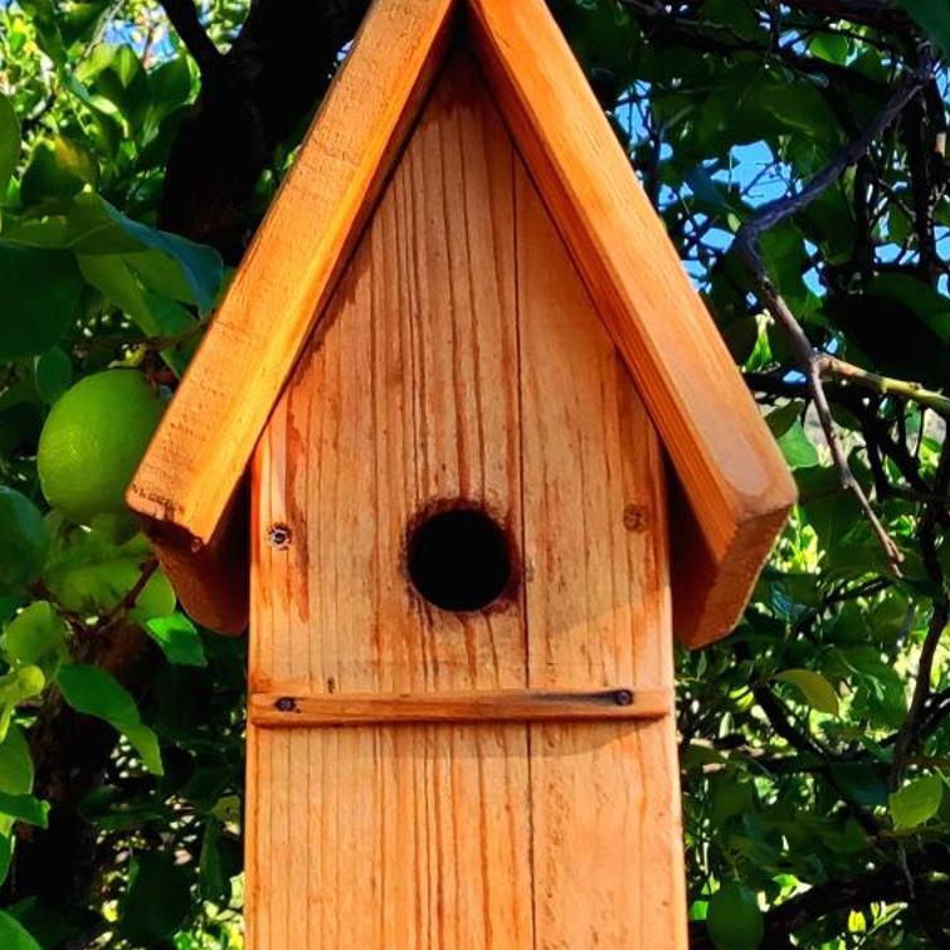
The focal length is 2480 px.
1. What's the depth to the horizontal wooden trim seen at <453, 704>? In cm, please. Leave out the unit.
72.2
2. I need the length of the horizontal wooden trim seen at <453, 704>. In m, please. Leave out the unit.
0.123
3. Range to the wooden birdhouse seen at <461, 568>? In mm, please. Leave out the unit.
781
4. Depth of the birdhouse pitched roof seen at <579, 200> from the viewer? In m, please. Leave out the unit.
0.713
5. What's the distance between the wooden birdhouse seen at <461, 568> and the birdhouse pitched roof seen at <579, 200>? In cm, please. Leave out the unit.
13.3
